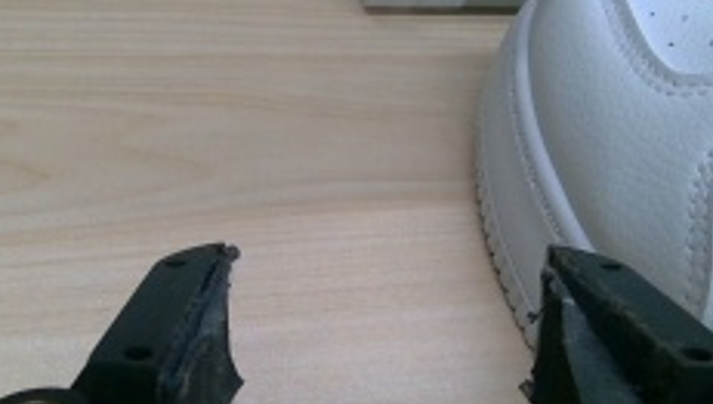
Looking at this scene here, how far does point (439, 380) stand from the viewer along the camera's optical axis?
14.0 centimetres

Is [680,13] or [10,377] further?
[680,13]

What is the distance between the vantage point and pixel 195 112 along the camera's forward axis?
0.635 feet

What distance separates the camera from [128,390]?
0.069m

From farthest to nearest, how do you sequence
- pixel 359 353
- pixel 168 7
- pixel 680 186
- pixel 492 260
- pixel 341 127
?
pixel 168 7, pixel 341 127, pixel 492 260, pixel 359 353, pixel 680 186

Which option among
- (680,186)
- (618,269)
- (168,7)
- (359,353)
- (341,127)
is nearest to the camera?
(618,269)

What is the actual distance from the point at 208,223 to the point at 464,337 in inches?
2.64

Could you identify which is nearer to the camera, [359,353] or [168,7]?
[359,353]

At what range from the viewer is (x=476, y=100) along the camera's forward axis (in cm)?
21.6

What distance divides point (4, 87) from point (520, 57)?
0.469ft

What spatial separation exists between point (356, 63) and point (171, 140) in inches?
2.73

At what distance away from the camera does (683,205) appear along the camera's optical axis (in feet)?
0.394

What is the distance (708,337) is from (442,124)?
137 mm

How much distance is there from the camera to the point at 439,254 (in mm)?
166

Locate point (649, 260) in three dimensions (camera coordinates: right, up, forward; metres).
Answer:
(0.053, -0.011, 0.123)

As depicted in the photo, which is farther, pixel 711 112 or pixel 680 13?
pixel 680 13

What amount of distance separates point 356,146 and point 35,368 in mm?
102

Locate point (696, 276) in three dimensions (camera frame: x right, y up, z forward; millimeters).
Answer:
(57, -13, 115)

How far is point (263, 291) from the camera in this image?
5.94 inches

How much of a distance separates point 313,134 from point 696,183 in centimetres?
10.4

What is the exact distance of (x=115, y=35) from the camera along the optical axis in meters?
0.216

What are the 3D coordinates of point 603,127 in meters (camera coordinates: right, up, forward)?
(0.050, 0.015, 0.140)

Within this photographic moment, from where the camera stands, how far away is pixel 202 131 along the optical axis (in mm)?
188
